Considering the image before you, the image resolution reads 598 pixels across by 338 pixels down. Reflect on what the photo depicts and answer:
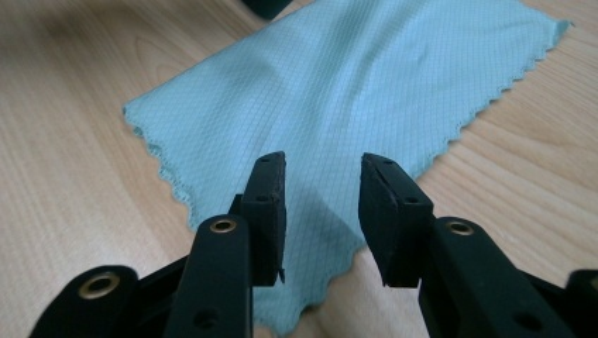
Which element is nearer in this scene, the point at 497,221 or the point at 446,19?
the point at 497,221

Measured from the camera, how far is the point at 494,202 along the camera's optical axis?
5.06 inches

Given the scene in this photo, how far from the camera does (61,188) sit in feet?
0.418

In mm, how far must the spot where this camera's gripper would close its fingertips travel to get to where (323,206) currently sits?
15

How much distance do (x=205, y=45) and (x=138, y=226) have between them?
0.368ft

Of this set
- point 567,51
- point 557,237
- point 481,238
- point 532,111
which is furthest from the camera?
point 567,51

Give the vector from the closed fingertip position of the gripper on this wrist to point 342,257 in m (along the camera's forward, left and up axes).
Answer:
(0.001, -0.007, -0.026)

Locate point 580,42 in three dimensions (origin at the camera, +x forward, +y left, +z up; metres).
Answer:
(0.189, -0.175, 0.078)

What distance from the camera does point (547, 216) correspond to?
126mm

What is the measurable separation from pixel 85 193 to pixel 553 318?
0.151m

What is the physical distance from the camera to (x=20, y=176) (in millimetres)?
130

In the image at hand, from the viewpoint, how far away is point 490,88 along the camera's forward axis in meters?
0.164

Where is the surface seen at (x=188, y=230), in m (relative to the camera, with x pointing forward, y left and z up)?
(0.119, 0.043, -0.024)

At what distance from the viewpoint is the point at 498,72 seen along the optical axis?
6.78 inches

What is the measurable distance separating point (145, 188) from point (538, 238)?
0.160m

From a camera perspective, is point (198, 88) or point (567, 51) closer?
point (198, 88)

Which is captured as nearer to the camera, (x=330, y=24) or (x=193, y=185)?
(x=193, y=185)

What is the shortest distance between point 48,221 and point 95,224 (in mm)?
18

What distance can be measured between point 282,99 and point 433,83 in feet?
0.271

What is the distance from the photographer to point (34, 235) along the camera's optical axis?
11.6 centimetres

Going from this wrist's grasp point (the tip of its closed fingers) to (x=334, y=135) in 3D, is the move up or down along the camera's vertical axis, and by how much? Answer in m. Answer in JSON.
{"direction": "up", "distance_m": 0.022}

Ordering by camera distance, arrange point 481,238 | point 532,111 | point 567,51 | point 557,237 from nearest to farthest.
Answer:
point 481,238 → point 557,237 → point 532,111 → point 567,51

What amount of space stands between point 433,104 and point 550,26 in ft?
0.390

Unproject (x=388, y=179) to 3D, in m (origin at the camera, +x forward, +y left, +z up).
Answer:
(0.082, -0.024, -0.003)

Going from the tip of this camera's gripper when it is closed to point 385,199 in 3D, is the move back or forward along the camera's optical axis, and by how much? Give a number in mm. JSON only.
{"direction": "back", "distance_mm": 34}

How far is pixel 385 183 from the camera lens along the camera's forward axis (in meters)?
0.081

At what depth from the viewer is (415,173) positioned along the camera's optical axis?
134 mm
